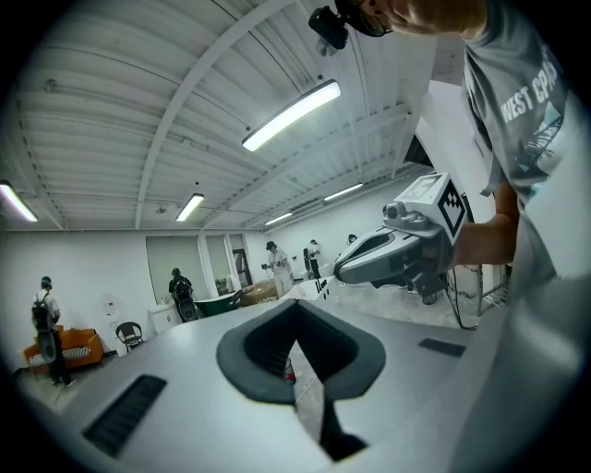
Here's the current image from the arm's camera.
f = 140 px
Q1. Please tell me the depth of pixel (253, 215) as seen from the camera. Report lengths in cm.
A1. 456.9 centimetres.

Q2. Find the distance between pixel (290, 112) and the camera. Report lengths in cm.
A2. 106.4 centimetres.

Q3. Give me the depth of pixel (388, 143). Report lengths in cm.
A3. 228.8 centimetres.

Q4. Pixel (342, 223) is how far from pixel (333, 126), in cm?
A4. 331.2 centimetres.

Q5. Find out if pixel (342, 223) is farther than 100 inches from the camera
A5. Yes.

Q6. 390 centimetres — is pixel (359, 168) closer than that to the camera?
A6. Yes.

